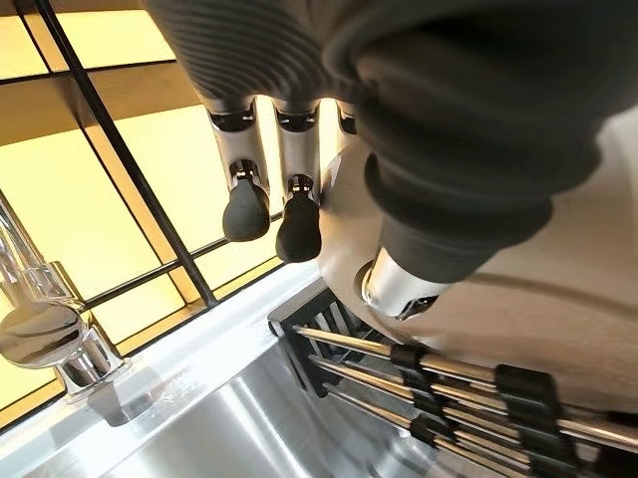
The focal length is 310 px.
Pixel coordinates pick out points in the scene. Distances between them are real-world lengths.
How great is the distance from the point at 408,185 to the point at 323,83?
3.6 cm

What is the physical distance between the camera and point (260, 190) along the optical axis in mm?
118

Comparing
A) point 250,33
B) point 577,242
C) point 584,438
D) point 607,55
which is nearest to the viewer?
point 607,55

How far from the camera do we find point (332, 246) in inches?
5.58

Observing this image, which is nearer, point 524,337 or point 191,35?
point 191,35

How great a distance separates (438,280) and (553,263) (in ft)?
0.147

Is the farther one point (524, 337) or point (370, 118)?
point (524, 337)

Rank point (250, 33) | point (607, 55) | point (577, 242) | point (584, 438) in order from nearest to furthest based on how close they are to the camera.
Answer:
point (607, 55), point (250, 33), point (577, 242), point (584, 438)

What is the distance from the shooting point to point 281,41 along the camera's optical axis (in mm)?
63

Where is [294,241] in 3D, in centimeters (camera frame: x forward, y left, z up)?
(12.3, 1.2, 0.6)

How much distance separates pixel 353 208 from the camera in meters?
0.125

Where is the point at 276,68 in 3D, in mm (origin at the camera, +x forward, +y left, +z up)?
(72, 11, 43)

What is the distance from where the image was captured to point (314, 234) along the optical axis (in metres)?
0.125

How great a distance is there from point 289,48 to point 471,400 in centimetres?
16.2

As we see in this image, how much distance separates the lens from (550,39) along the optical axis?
40 millimetres

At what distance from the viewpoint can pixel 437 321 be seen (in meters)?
0.144

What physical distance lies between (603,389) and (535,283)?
0.057 meters

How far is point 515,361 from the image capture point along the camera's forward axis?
13.1cm

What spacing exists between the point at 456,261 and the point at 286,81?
0.060 m

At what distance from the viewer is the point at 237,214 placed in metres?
0.116

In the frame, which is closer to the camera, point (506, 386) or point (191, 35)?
point (191, 35)

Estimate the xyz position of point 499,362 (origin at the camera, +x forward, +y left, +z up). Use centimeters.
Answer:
(13.8, -7.7, -4.7)
